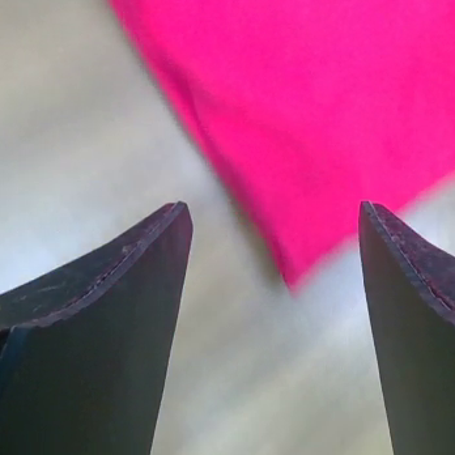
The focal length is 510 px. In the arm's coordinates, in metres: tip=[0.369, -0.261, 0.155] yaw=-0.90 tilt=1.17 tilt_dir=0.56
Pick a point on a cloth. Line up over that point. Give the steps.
Cloth: at (347, 12)
Going straight down, the gripper lands at: (221, 249)
Offset right in the image ~ 0.070 m
Offset up in the image ~ 0.142 m
Image right, in the arm's axes = (cos(yaw), sin(yaw)) = (cos(-0.90), sin(-0.90)) = (0.622, -0.783)
Image up, in the arm's axes = (-sin(yaw), cos(yaw)) = (0.783, 0.622)
Move = offset right * image right + offset up * image up = 0.070 * (0.622, -0.783) + 0.142 * (0.783, 0.622) = (0.155, 0.034) m
Goal = tip + move = (0.369, -0.261) + (0.155, 0.034) = (0.524, -0.227) m
Distance to move = sqrt(0.155**2 + 0.034**2) = 0.159 m
Lined up before moving (within 0.02 m)? 0.159 >= 0.02, so no
